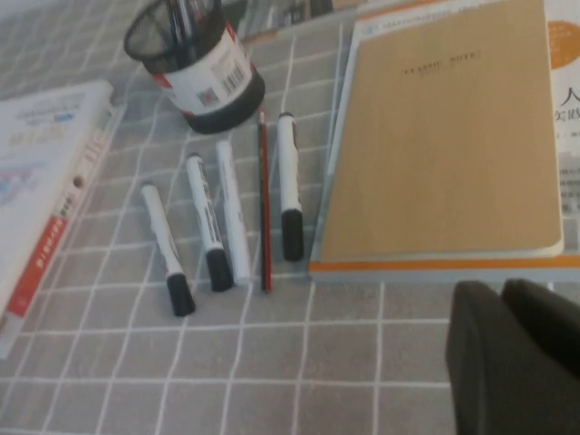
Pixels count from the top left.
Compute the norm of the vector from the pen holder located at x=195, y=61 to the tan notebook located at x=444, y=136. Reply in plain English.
The distance from the pen holder located at x=195, y=61 to the tan notebook located at x=444, y=136 is 20.5 cm.
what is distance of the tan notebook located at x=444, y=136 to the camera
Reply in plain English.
The estimated depth of the tan notebook located at x=444, y=136 from the camera is 35.7 cm.
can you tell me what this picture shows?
a tiled surface with a row of pens and markers laid out between some books, with a dark mesh-topped cup behind them and a dark gripper poking in at the bottom right.
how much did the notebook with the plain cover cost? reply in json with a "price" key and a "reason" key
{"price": null, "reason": "can't tell from the photo, no price is visible"}
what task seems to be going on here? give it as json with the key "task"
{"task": "probably tidying or sorting pens and markers on a surface, maybe putting them in the cup"}
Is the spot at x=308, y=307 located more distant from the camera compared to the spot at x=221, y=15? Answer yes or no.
no
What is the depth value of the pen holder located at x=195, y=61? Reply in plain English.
The pen holder located at x=195, y=61 sits 43.6 cm from the camera.
